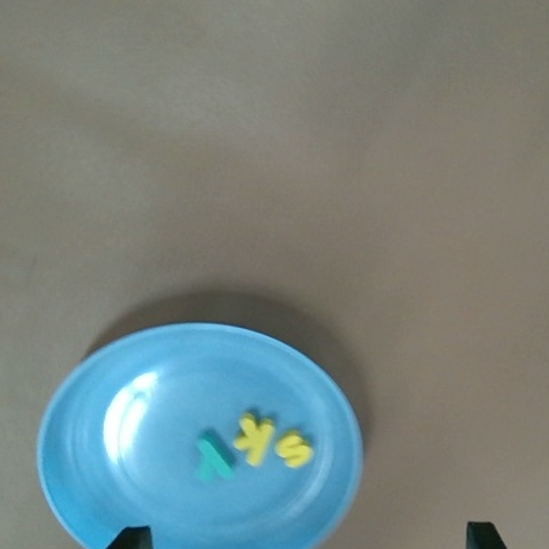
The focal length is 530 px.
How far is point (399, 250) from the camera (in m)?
0.326
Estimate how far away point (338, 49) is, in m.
0.279
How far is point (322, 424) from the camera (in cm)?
35.2
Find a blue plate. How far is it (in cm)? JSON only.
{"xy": [202, 433], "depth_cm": 34.4}
